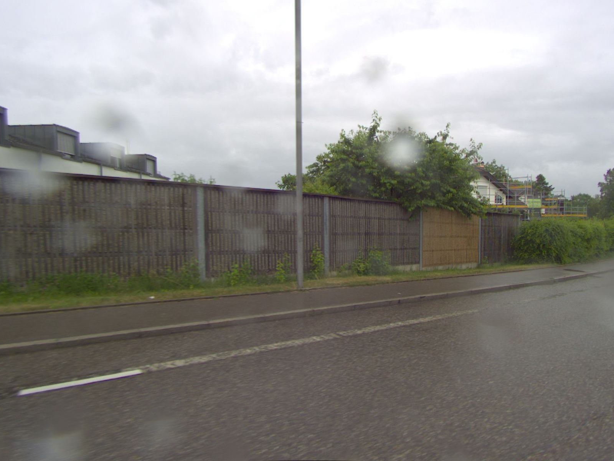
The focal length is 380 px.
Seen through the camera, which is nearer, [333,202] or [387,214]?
[333,202]

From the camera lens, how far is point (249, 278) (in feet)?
30.8

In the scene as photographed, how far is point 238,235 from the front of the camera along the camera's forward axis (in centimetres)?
965

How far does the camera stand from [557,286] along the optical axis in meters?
11.1

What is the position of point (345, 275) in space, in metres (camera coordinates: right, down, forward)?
(1.11, 1.22, 10.67)

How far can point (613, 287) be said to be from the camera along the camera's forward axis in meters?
11.1

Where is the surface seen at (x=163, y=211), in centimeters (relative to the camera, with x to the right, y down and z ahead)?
(-327, -42, 870)

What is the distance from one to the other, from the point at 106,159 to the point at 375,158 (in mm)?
19023

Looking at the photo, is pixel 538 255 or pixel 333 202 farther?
pixel 538 255

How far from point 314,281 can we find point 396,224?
523cm

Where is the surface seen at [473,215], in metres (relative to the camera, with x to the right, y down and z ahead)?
(7.70, -0.66, 17.31)

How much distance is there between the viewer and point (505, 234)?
19.9 meters

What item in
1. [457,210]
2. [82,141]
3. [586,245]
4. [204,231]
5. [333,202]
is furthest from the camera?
[82,141]

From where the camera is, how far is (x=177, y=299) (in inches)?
285

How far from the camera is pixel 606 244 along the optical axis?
2610 cm

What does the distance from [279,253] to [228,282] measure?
5.91ft

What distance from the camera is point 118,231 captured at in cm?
824

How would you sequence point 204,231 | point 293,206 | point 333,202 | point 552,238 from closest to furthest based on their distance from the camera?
point 204,231 < point 293,206 < point 333,202 < point 552,238

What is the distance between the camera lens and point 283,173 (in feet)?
117

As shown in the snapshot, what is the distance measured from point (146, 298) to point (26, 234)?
108 inches

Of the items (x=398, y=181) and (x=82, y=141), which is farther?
(x=82, y=141)

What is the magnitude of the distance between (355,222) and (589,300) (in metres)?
6.30

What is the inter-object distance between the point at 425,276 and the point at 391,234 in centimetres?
225
